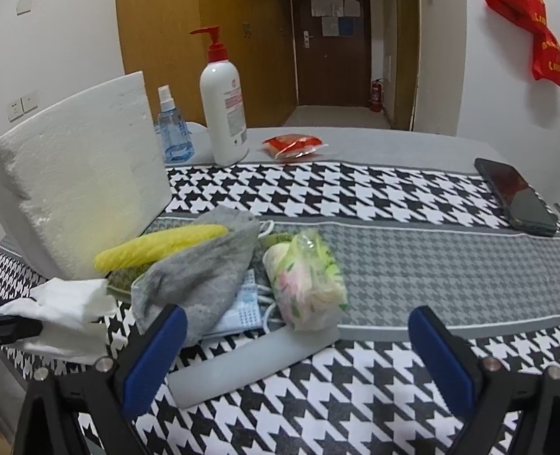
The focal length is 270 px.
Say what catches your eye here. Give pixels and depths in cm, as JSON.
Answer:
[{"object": "table", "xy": [384, 426], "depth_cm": 10.4}]

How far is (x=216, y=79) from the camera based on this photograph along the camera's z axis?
0.960 feet

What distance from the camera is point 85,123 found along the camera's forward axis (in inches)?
6.60

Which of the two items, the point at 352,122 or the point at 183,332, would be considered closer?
the point at 183,332

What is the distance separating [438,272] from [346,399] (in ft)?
0.401

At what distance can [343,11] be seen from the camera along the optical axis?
2.579m

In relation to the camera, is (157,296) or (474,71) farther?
(474,71)

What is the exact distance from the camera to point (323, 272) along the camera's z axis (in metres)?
0.142

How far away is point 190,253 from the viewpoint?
14.3cm

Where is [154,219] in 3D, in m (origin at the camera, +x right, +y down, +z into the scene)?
(-0.143, -0.010, 0.280)

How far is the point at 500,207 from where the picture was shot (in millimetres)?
234

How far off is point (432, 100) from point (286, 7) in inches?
97.16

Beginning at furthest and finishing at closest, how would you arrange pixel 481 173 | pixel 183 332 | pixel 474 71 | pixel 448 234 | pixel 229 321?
pixel 474 71
pixel 481 173
pixel 448 234
pixel 229 321
pixel 183 332

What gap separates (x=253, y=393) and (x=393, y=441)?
0.272ft

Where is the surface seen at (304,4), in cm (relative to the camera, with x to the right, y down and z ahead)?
(26.7, -298.1, 262.9)

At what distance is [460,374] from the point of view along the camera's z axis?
5.9 centimetres

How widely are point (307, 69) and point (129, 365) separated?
12.812 ft

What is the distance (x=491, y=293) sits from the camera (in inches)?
6.06
